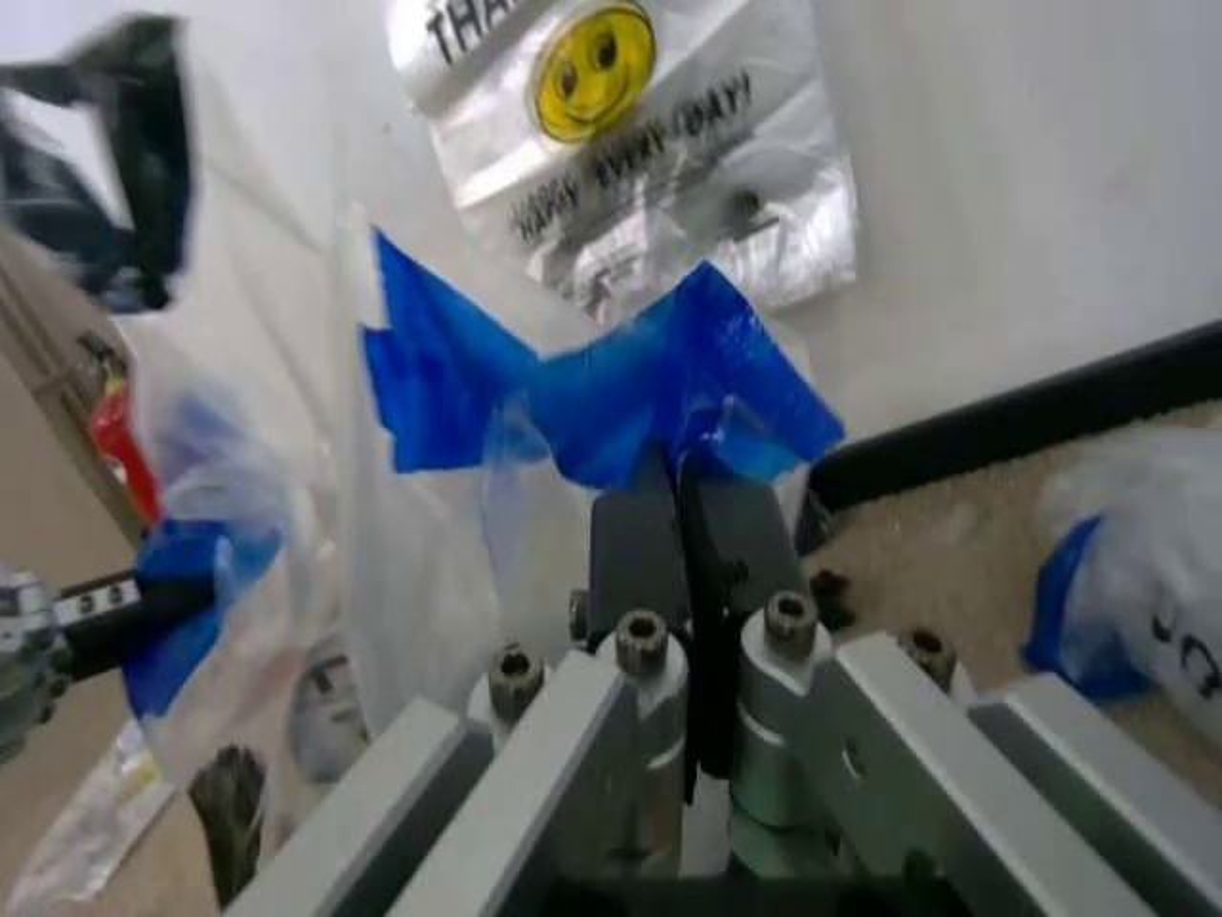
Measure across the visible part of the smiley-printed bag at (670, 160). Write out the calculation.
Physical size ≈ 34.4 cm
Opposite edges: (440, 160), (846, 160)
Size in the image = 846 − 440 = 406 px
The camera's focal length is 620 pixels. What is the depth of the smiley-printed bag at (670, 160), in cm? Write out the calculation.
Depth = focal length × physical size ÷ size in the image = 620 × 34.4 ÷ 406 = 52.5 cm
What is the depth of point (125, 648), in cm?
26.1
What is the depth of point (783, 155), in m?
0.452
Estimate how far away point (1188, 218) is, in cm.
45.2
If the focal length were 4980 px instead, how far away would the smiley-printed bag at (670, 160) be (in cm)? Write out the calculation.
Depth = focal length × physical size ÷ size in the image = 4980 × 34.4 ÷ 406 = 422.0 cm
